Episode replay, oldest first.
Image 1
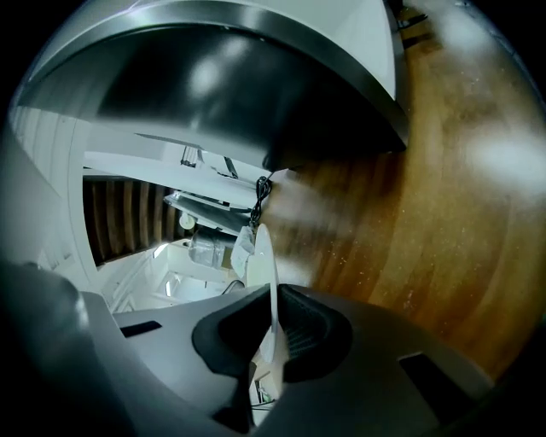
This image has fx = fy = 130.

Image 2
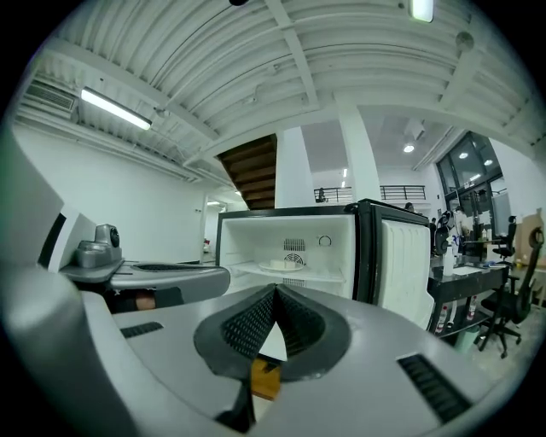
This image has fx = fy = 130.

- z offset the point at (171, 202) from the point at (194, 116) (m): 1.58
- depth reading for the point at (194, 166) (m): 3.48
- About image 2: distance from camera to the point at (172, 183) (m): 3.61
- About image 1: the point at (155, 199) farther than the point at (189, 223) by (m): 1.17
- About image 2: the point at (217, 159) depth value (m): 3.18
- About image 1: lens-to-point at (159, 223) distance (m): 2.42
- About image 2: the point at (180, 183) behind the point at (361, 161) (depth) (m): 2.54
